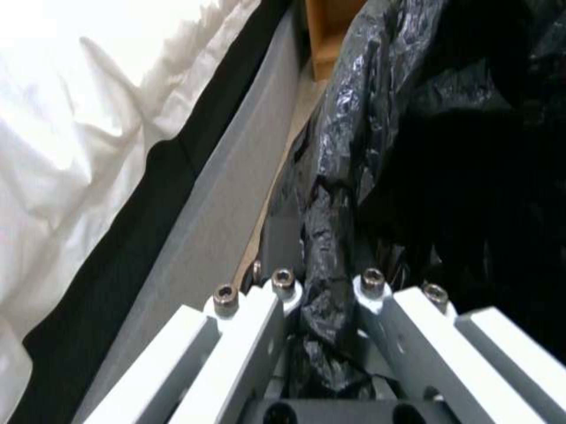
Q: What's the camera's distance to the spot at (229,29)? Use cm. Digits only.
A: 58.4
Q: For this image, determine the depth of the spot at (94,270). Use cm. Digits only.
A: 36.2
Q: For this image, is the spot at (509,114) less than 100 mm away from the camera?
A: No.
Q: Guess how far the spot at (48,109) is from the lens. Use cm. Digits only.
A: 26.1
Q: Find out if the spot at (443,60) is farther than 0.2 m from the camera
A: No.
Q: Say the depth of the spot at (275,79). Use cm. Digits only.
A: 83.2
